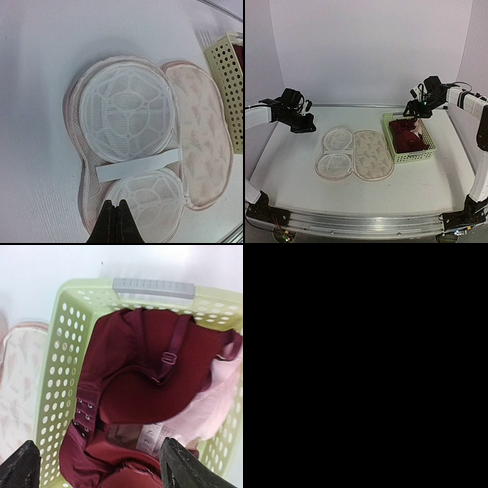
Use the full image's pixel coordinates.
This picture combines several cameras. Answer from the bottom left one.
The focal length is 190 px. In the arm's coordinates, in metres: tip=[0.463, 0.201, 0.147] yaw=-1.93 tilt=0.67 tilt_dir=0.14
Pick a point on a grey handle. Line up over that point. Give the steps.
Grey handle: pixel (153, 288)
Where the gripper would land: (130, 421)
Offset right in the image ≈ 0.027 m
Offset up in the image ≈ 0.120 m
Image right, in the arm's axes = (cos(yaw), sin(yaw)) = (cos(-1.93), sin(-1.93)) = (-0.352, -0.936)
Image up, in the arm's axes = (-sin(yaw), cos(yaw)) = (0.936, -0.352)
Move = offset right × image right + offset up × image up = 0.027 × (-0.352, -0.936) + 0.120 × (0.936, -0.352) = (0.103, -0.068) m
Target = tip + move = (0.463, 0.201) + (0.103, -0.068) = (0.566, 0.133) m
Distance to move = √(0.103² + (-0.068)²) = 0.123 m
Lined up before moving (within 0.02 m)? 0.123 ≥ 0.02, so no
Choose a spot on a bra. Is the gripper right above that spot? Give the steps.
Bra: pixel (148, 381)
Where the gripper would land: (130, 421)
Offset right in the image ≈ 0.013 m
Offset up in the image ≈ 0.035 m
Image right, in the arm's axes = (cos(yaw), sin(yaw)) = (cos(-1.93), sin(-1.93)) = (-0.352, -0.936)
Image up, in the arm's axes = (-sin(yaw), cos(yaw)) = (0.936, -0.352)
Move = offset right × image right + offset up × image up = 0.013 × (-0.352, -0.936) + 0.035 × (0.936, -0.352) = (0.028, -0.024) m
Target = tip + move = (0.463, 0.201) + (0.028, -0.024) = (0.491, 0.177) m
Distance to move = √(0.028² + (-0.024)²) = 0.037 m
Lined up (within 0.02 m)? 0.037 ≥ 0.02, so no
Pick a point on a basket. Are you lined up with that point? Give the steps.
Basket: pixel (58, 366)
Where the gripper would land: (130, 421)
Offset right in the image ≈ -0.088 m
Offset up in the image ≈ 0.053 m
Image right, in the arm's axes = (cos(yaw), sin(yaw)) = (cos(-1.93), sin(-1.93)) = (-0.352, -0.936)
Image up, in the arm's axes = (-sin(yaw), cos(yaw)) = (0.936, -0.352)
Move = offset right × image right + offset up × image up = -0.088 × (-0.352, -0.936) + 0.053 × (0.936, -0.352) = (0.081, 0.064) m
Target = tip + move = (0.463, 0.201) + (0.081, 0.064) = (0.544, 0.265) m
Distance to move = √(0.081² + 0.064²) = 0.103 m
Lined up (within 0.02 m)? 0.103 ≥ 0.02, so no
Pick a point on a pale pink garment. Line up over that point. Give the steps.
Pale pink garment: pixel (215, 399)
Where the gripper would land: (130, 421)
Offset right in the image ≈ 0.082 m
Offset up in the image ≈ 0.014 m
Image right, in the arm's axes = (cos(yaw), sin(yaw)) = (cos(-1.93), sin(-1.93)) = (-0.352, -0.936)
Image up, in the arm's axes = (-sin(yaw), cos(yaw)) = (0.936, -0.352)
Move = offset right × image right + offset up × image up = 0.082 × (-0.352, -0.936) + 0.014 × (0.936, -0.352) = (-0.016, -0.082) m
Target = tip + move = (0.463, 0.201) + (-0.016, -0.082) = (0.447, 0.119) m
Distance to move = √((-0.016)² + (-0.082)²) = 0.084 m
Lined up before moving (within 0.02 m)? 0.084 ≥ 0.02, so no
